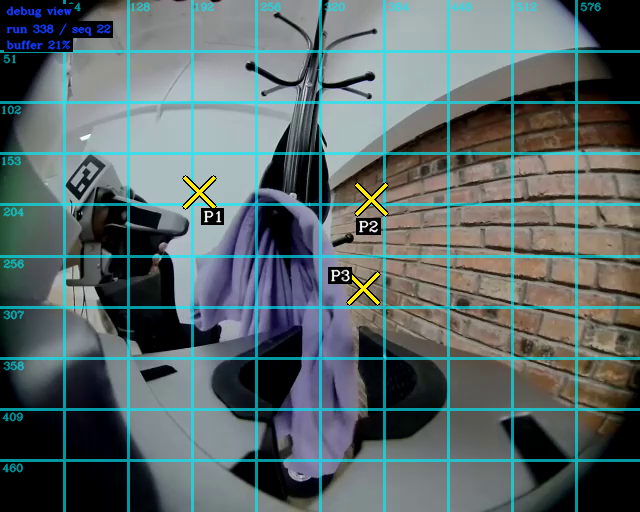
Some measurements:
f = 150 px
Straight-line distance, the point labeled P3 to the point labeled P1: 124.1 cm.
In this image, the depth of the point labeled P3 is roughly 70.1 cm.
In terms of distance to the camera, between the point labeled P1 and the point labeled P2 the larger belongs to the point labeled P1.
